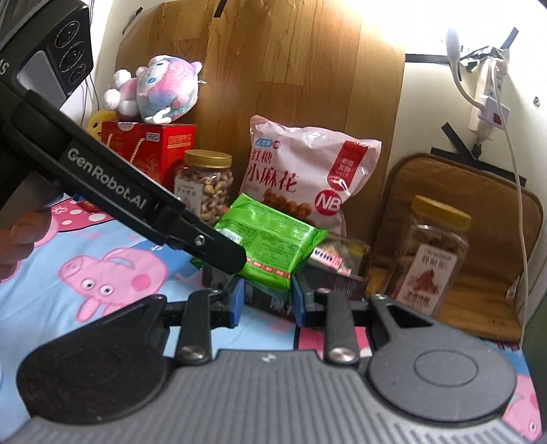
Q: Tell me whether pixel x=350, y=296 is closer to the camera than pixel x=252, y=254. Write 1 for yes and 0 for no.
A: 0
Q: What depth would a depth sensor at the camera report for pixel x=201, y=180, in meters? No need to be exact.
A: Approximately 0.42 meters.
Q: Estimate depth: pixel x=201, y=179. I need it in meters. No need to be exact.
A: Approximately 0.42 meters.
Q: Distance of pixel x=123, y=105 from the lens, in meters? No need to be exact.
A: Approximately 0.43 meters.
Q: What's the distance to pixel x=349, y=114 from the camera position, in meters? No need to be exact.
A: Approximately 0.41 meters.
